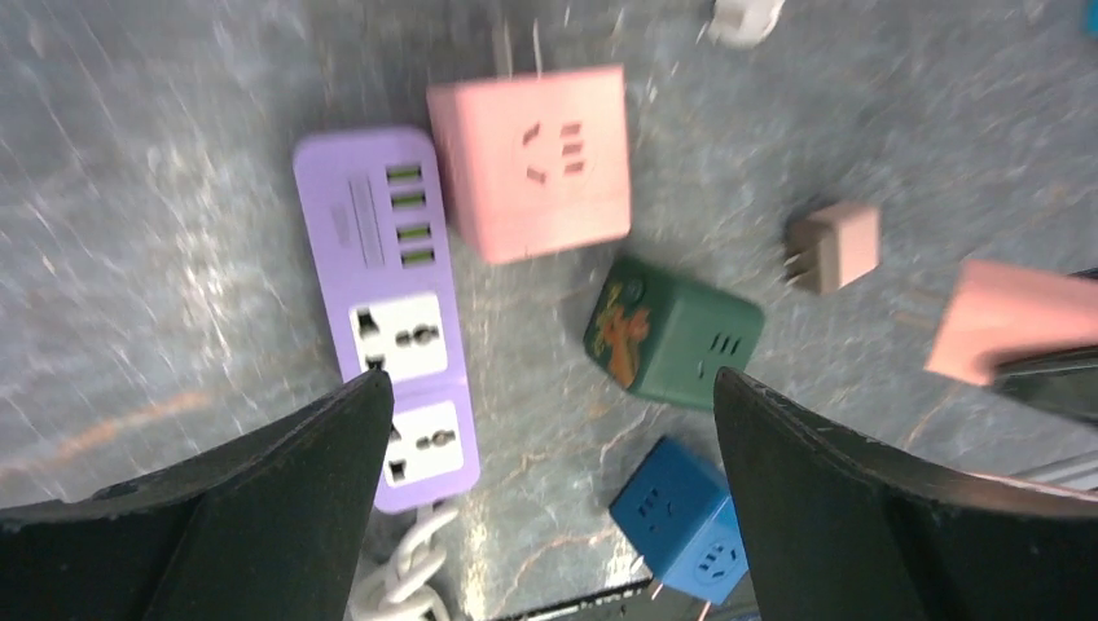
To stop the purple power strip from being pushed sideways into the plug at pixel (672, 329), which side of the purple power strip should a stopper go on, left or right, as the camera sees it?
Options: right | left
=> right
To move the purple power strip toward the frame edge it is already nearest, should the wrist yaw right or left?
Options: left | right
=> right
